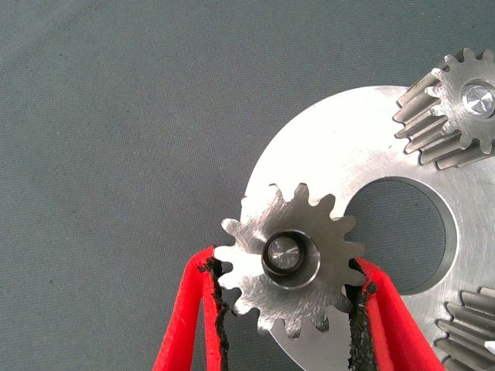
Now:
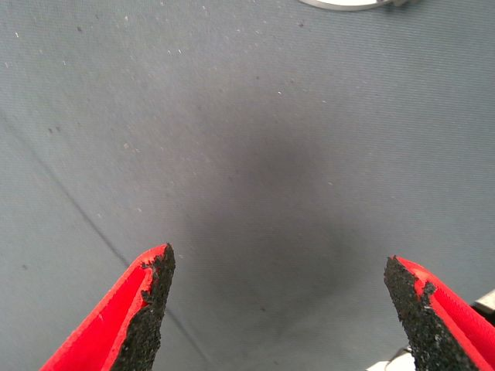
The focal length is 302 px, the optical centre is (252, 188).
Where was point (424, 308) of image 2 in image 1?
on the gripper
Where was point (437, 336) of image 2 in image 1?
on the gripper
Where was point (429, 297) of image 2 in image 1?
on the gripper
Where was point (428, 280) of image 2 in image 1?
on the gripper
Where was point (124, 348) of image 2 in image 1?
on the gripper
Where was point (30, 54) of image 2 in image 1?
out of view
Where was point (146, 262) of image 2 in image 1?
on the gripper
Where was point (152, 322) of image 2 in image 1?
on the gripper
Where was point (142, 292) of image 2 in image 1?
on the gripper
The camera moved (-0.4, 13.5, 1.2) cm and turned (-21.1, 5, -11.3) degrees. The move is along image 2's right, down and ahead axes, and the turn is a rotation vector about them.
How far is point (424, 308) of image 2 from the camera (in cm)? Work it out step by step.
Match in image 1: it moves with the camera, so can't triangulate
Depth by eye ≈ 7.5 cm
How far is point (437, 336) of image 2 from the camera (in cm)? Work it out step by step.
Match in image 1: it moves with the camera, so can't triangulate
Depth by eye ≈ 7.0 cm
